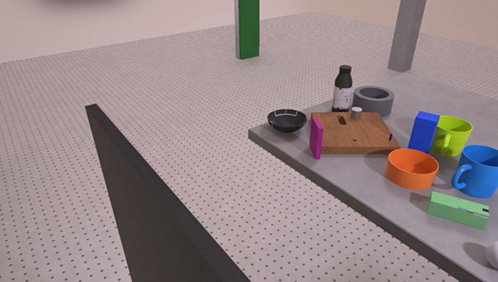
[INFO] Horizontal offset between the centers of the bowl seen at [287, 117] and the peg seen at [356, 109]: 17.5cm
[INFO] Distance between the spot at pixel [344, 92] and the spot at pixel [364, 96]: 5.8cm
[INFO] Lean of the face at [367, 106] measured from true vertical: 0 degrees
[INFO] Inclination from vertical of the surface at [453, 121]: 3 degrees
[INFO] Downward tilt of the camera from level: 30 degrees
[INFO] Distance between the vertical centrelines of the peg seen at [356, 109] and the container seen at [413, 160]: 22.9cm
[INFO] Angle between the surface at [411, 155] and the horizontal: 88 degrees
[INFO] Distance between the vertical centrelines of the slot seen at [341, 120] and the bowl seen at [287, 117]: 13.6cm
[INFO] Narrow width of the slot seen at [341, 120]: 1.7cm
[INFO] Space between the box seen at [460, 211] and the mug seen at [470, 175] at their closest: 3.3cm
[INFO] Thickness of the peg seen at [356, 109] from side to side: 2.5cm
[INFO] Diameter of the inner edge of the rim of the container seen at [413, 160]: 8.8cm
